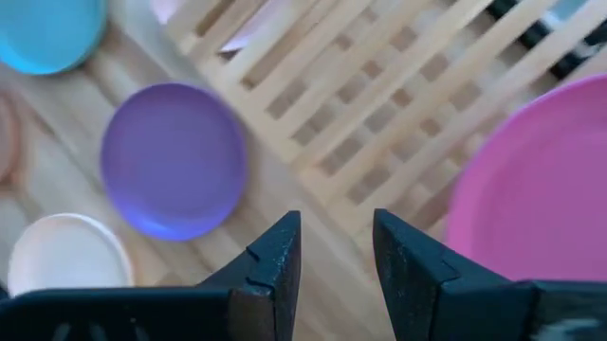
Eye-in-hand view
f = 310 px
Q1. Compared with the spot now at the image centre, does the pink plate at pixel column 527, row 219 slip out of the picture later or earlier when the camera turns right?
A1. Later

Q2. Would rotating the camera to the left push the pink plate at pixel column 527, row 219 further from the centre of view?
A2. Yes

